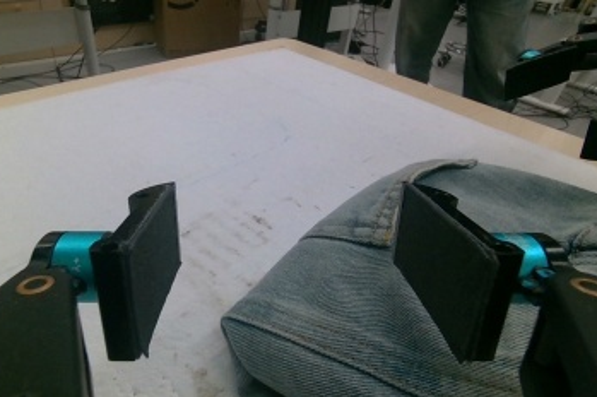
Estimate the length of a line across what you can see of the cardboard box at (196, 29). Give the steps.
Real span ≈ 55.0 cm
Edge pixels: (156, 29), (238, 29)
Span in pixels = 238 − 156 = 82 px
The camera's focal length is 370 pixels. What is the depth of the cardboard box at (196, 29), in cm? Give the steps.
Distance = focal length × real span ÷ span in pixels = 370 × 55.0 ÷ 82 = 248.2 cm
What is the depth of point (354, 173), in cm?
30.6
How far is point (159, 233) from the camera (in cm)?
8.9
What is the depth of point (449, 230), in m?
0.082
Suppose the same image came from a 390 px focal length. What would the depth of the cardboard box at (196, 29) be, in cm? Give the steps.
Distance = focal length × real span ÷ span in pixels = 390 × 55.0 ÷ 82 = 261.6 cm
